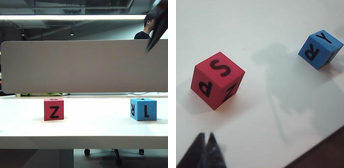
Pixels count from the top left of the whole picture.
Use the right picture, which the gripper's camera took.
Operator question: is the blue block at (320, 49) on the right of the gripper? Yes.
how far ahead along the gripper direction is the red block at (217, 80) ~18.0 cm.
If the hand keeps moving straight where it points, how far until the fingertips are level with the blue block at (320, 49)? ~31.4 cm.
